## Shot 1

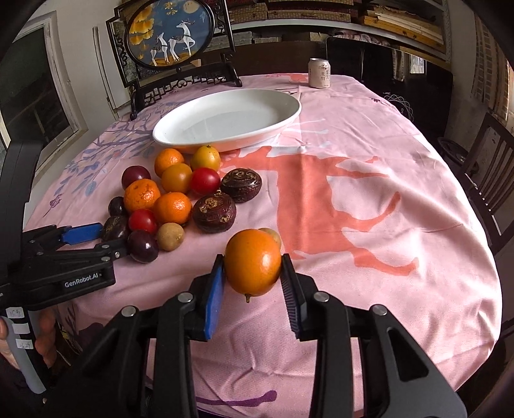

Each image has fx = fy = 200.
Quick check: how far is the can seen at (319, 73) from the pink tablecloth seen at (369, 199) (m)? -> 0.45 m
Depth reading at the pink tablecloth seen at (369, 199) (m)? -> 0.17 m
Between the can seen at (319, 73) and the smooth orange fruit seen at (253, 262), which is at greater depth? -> the can
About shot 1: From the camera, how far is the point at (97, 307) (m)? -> 0.12 m
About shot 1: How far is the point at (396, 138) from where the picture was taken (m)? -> 0.24 m
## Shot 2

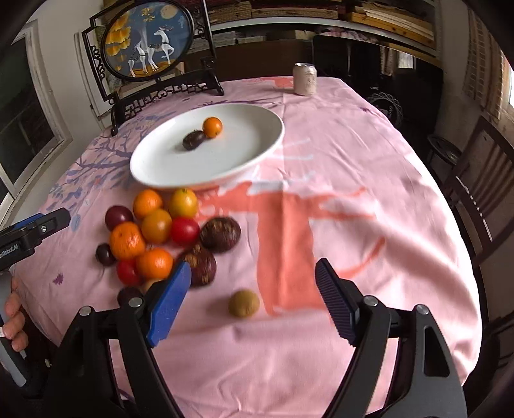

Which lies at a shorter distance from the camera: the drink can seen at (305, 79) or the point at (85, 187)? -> the point at (85, 187)
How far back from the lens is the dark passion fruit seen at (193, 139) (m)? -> 0.30 m
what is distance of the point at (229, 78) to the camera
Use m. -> 1.08 m
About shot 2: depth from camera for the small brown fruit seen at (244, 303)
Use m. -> 0.14 m
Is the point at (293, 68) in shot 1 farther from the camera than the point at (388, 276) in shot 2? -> yes
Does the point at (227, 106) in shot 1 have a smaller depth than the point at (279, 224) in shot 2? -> no
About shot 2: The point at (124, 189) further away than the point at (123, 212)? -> yes
